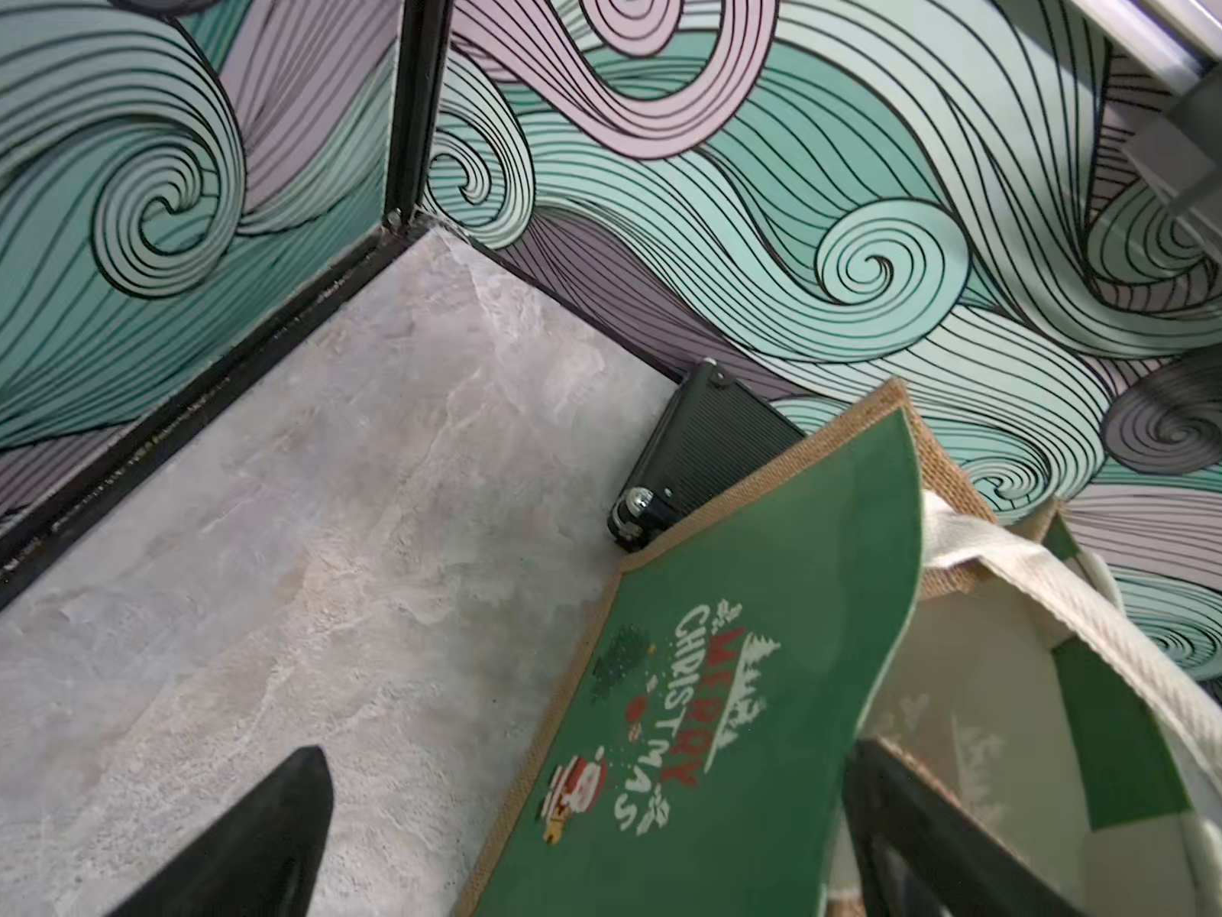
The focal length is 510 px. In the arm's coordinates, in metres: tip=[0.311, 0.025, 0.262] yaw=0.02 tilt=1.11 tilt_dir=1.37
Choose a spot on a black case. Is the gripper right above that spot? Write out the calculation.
Black case: pixel (720, 434)
Spot straight below the gripper: (403, 815)
Gap right in the image ≈ 0.216 m
Gap up in the image ≈ 0.271 m
Image right, in the arm's axes = (cos(yaw), sin(yaw)) = (cos(0.02), sin(0.02)) = (1.000, 0.020)
Image up, in the arm's axes = (-sin(yaw), cos(yaw)) = (-0.020, 1.000)
Move = gap right × image right + gap up × image up = 0.216 × (1.000, 0.020) + 0.271 × (-0.020, 1.000) = (0.211, 0.275) m
New position = tip + move = (0.311, 0.025) + (0.211, 0.275) = (0.522, 0.300) m
Distance to move = √(0.211² + 0.275²) = 0.347 m
Lined up (within 0.02 m)? 0.347 ≥ 0.02, so no
